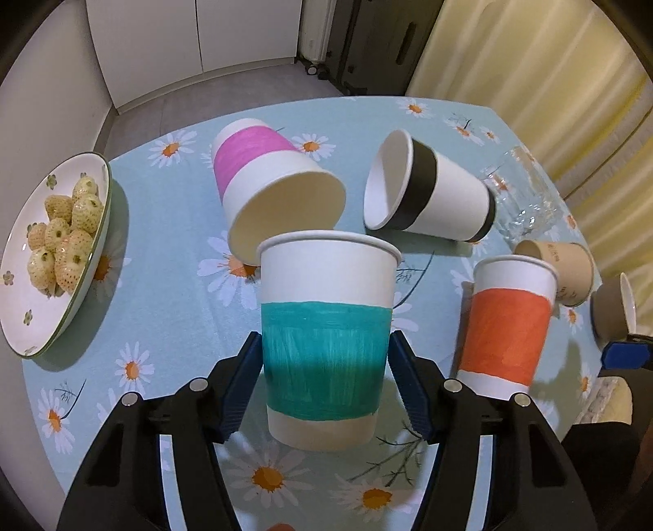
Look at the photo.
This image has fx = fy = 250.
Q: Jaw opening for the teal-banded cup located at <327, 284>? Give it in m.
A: approx. 0.055 m
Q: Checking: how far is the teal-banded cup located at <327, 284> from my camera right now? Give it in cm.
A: approx. 9.5 cm
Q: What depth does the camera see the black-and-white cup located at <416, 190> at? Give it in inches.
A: approx. 5.5 in
